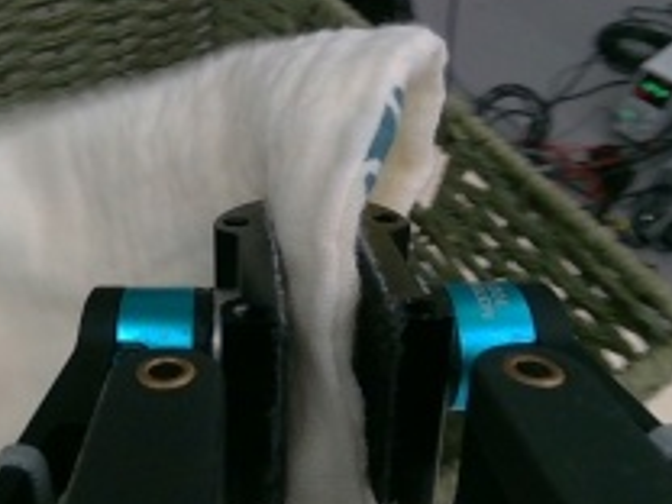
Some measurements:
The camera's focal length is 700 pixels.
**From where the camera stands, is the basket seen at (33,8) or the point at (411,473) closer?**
The point at (411,473).

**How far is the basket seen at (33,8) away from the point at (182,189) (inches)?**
7.9 in.

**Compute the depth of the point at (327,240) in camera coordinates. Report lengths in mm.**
93 mm.

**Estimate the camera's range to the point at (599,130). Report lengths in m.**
1.539 m.

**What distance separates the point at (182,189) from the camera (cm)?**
13.1 cm.

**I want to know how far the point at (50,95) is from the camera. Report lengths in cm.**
31.5 cm.

